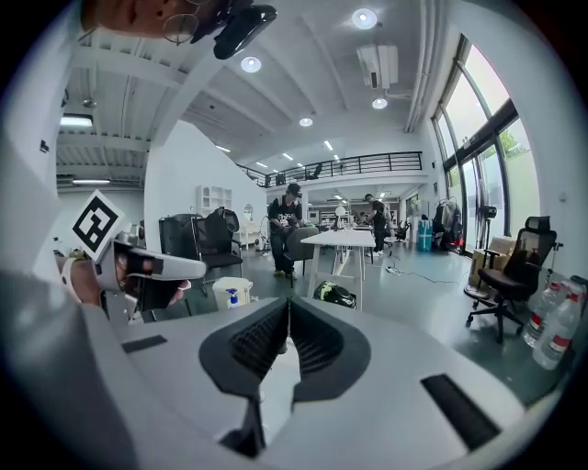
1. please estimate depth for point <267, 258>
324 cm
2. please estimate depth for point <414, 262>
224 cm
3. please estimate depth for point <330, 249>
393 cm
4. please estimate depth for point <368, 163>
487 cm
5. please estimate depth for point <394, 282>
165 cm
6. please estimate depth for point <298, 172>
691 cm
